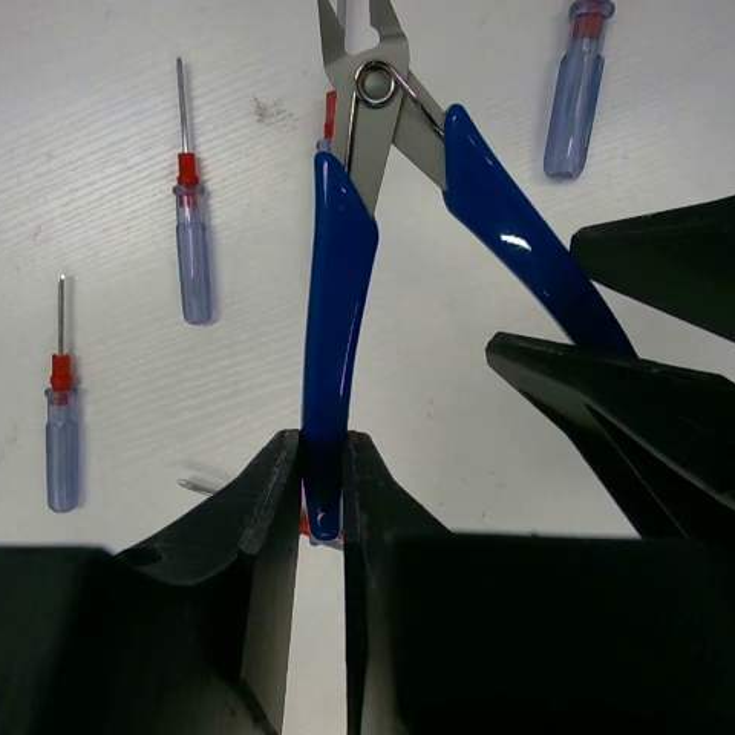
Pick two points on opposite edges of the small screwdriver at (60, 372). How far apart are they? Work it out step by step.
Actual size ≈ 12.6 cm
Endpoints: (59, 276), (63, 512)
Size in the image = √((63 - 59)² + (512 - 276)²) = 236 px
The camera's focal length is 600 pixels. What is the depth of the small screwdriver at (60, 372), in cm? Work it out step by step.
Distance = focal length × actual size / size in the image = 600 × 12.6 / 236 = 32.0 cm
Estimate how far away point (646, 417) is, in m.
0.102
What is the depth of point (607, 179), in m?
0.308
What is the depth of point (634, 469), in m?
0.121
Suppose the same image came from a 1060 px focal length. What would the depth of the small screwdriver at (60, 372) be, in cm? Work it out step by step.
Distance = focal length × actual size / size in the image = 1060 × 12.6 / 236 = 56.6 cm
